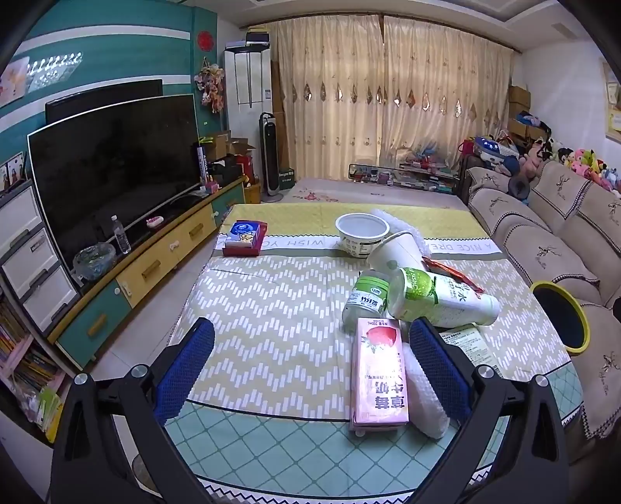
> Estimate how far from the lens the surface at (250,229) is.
0.45 m
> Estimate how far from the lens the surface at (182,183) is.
1.72 m
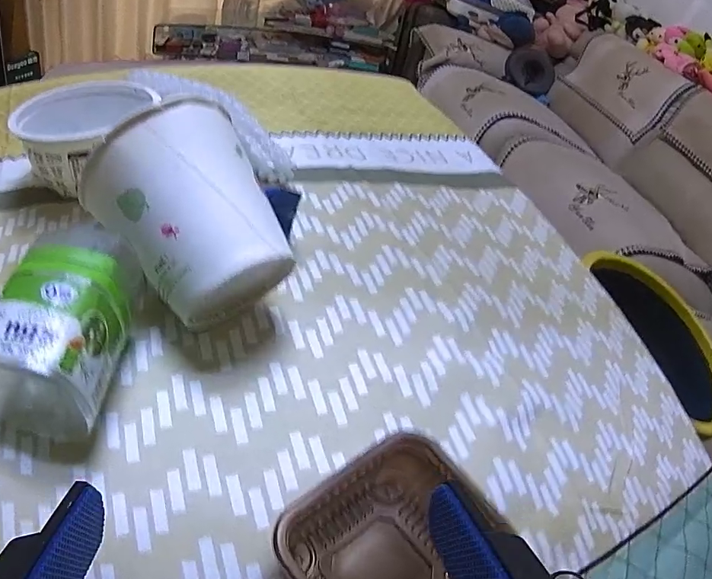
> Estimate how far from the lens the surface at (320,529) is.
0.15 m
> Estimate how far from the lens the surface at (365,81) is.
0.45 m
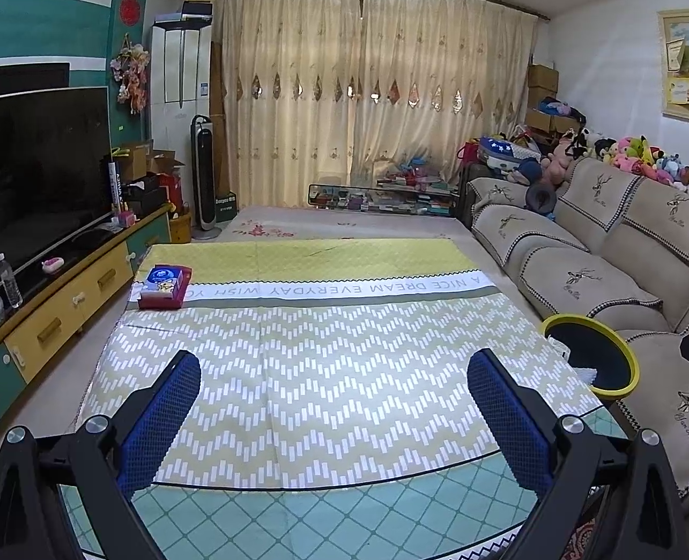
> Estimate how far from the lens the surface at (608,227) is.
1.44 m
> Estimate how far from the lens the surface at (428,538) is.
0.19 m
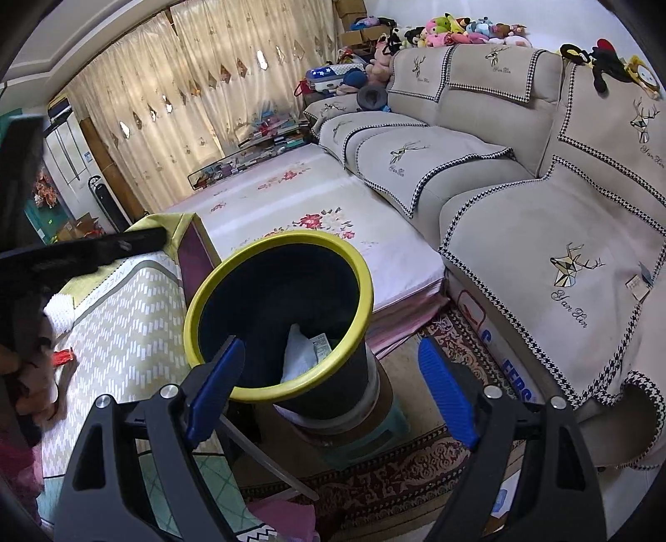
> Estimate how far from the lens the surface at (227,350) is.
0.09 m
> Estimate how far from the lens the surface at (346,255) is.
0.29 m
